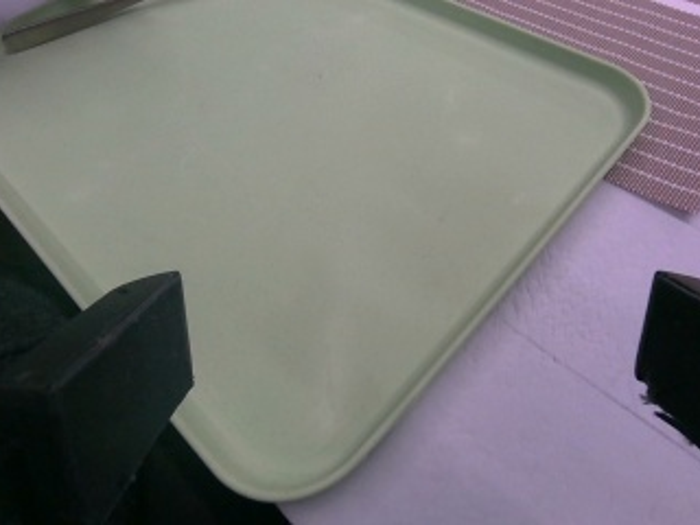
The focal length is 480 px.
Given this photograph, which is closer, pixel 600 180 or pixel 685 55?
pixel 600 180

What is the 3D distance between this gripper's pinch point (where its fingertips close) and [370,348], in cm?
8.4

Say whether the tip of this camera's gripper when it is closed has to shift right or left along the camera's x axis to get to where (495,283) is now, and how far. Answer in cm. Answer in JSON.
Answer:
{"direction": "right", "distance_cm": 4.8}

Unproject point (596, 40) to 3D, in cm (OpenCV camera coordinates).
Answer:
(14.7, -13.3, 27.6)

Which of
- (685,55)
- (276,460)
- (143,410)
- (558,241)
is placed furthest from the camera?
(685,55)

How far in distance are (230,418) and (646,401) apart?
15.5 centimetres

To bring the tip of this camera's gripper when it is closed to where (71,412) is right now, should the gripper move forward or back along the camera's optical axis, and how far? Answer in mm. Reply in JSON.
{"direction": "back", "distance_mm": 52}

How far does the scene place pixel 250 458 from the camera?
0.572 feet

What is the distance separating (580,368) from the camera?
17.8cm

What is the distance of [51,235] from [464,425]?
0.713ft

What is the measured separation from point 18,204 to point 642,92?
32.6cm

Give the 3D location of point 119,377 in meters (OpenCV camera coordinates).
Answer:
(-0.034, 0.017, 0.071)

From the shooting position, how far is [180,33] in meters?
0.327

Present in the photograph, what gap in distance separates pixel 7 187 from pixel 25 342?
98 mm

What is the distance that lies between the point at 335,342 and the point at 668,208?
0.163 meters

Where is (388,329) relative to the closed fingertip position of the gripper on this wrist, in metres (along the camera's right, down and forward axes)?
(0.002, 0.021, 0.082)

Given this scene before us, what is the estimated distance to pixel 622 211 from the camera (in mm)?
213

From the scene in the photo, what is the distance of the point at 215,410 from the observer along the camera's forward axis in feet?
0.609

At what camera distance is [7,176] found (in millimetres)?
270

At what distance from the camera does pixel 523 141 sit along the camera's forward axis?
0.781 ft

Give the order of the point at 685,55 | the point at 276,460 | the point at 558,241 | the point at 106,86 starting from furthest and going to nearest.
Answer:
1. the point at 106,86
2. the point at 685,55
3. the point at 558,241
4. the point at 276,460

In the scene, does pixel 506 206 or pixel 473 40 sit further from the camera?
pixel 473 40

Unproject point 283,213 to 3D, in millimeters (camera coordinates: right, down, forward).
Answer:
(-32, -24, 233)

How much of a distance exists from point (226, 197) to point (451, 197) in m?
0.112

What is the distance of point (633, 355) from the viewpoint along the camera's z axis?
0.179m

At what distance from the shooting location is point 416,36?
0.964ft

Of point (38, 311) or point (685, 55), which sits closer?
point (38, 311)
